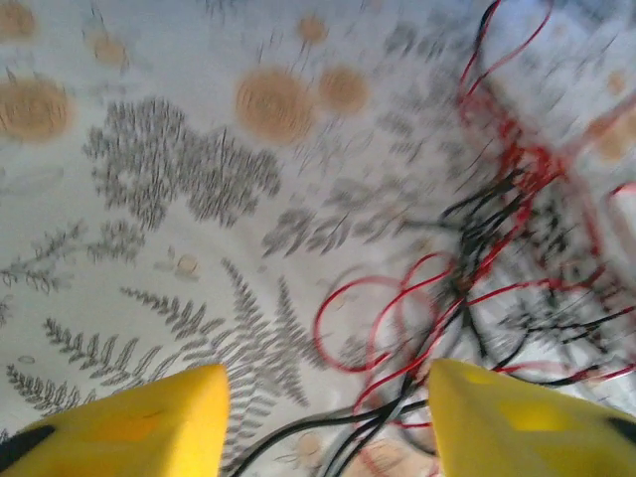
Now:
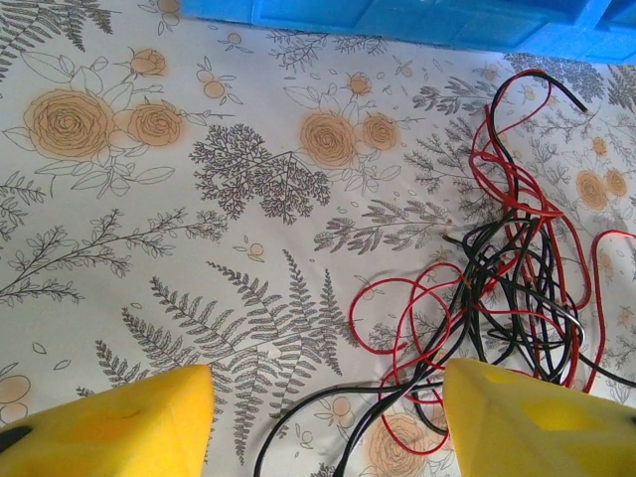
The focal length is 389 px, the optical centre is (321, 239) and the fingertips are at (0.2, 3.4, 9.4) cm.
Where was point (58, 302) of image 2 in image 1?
out of view
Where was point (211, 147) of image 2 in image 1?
[113, 133]
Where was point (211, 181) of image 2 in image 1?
[117, 180]
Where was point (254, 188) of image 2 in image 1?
[178, 183]
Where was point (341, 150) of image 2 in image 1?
[292, 120]
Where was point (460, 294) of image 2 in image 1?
[451, 287]
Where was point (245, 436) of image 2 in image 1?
out of view
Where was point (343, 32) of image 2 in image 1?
out of view
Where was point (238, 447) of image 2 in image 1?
out of view
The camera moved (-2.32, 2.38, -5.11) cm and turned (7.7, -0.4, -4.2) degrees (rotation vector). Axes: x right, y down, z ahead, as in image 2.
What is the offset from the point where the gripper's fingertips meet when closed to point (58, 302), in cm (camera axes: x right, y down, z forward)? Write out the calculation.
In image 1: out of view, so can't triangulate
Estimated depth ≈ 17.8 cm
Right of the camera ≈ -12.2 cm
Down from the camera ≈ 2.9 cm
Offset = (right, down, depth) − fingertips = (-12.2, 2.9, 17.8) − (0.2, 3.4, 9.4) = (-12.4, -0.5, 8.4) cm
Would closing now pinch that exact spot? no
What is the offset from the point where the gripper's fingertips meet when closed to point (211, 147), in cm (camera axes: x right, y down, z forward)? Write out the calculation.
In image 1: (113, 133)
Lens distortion: small
With the camera's turn undone = (113, 133) rotated by (-7.7, 0.4, 4.2) degrees = (129, 174)
Disparity in x = 129 − 211 = -82 px
Pixels from centre = 129 − 321 = -192 px
Depth = (focal length × move right − pixels from centre × move ahead) / disparity = (389 × (-2.32) − (-192) × (-5.11)) / (-82) = (-902.48 − 981.12) / (-82) = -1883.6 / (-82) = 23.0 cm
Right of the camera = (x − centre x) × depth / focal length = (211 − 321) × 23.0 / 389 = -6.5 cm
Down from the camera = (y − centre y) × depth / focal length = (147 − 239) × 23.0 / 389 = -5.4 cm
Offset = (right, down, depth) − fingertips = (-6.5, -5.4, 23.0) − (0.2, 3.4, 9.4) = (-6.7, -8.8, 13.6) cm
Would closing now pinch that exact spot? no
